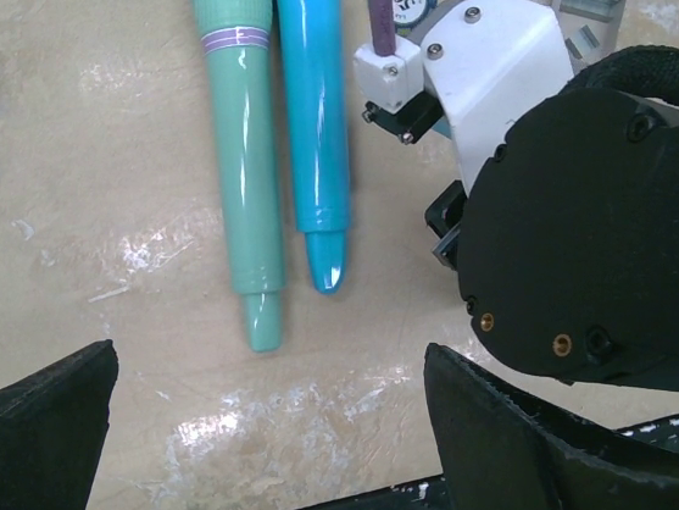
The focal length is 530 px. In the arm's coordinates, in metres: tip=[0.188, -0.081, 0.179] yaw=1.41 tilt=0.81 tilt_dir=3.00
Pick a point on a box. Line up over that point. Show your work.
Box: pixel (596, 6)
Going straight down, the gripper lands at: (288, 298)
Offset right in the picture ≈ 0.180 m
Offset up in the picture ≈ 0.173 m
Picture right, in the arm's axes = (cos(yaw), sin(yaw)) = (cos(1.41), sin(1.41)) = (0.160, 0.987)
Picture up, in the arm's axes = (-sin(yaw), cos(yaw)) = (-0.987, 0.160)
Move = offset right · picture right + offset up · picture up = 0.180 · (0.160, 0.987) + 0.173 · (-0.987, 0.160) = (-0.142, 0.205) m
Goal = tip + move = (0.188, -0.081) + (-0.142, 0.205) = (0.046, 0.124) m
Length of the move = √((-0.142)² + 0.205²) = 0.249 m
Lined up already (within 0.02 m)? 0.249 ≥ 0.02, so no
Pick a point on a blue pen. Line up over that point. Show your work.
Blue pen: pixel (323, 159)
Going straight down, the gripper lands at: (288, 298)
Offset right in the picture ≈ 0.020 m
Offset up in the picture ≈ 0.079 m
Picture right, in the arm's axes = (cos(yaw), sin(yaw)) = (cos(1.41), sin(1.41)) = (0.160, 0.987)
Picture up, in the arm's axes = (-sin(yaw), cos(yaw)) = (-0.987, 0.160)
Move = offset right · picture right + offset up · picture up = 0.020 · (0.160, 0.987) + 0.079 · (-0.987, 0.160) = (-0.075, 0.032) m
Goal = tip + move = (0.188, -0.081) + (-0.075, 0.032) = (0.113, -0.049) m
Length of the move = √((-0.075)² + 0.032²) = 0.082 m
Lined up already (within 0.02 m)? 0.082 ≥ 0.02, so no
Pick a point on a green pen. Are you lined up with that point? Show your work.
Green pen: pixel (238, 32)
Going straight down, the gripper lands at: (288, 298)
Offset right in the picture ≈ -0.025 m
Offset up in the picture ≈ 0.142 m
Picture right, in the arm's axes = (cos(yaw), sin(yaw)) = (cos(1.41), sin(1.41)) = (0.160, 0.987)
Picture up, in the arm's axes = (-sin(yaw), cos(yaw)) = (-0.987, 0.160)
Move = offset right · picture right + offset up · picture up = -0.025 · (0.160, 0.987) + 0.142 · (-0.987, 0.160) = (-0.144, -0.002) m
Goal = tip + move = (0.188, -0.081) + (-0.144, -0.002) = (0.044, -0.083) m
Length of the move = √((-0.144)² + (-0.002)²) = 0.144 m
Lined up (within 0.02 m)? 0.144 ≥ 0.02, so no
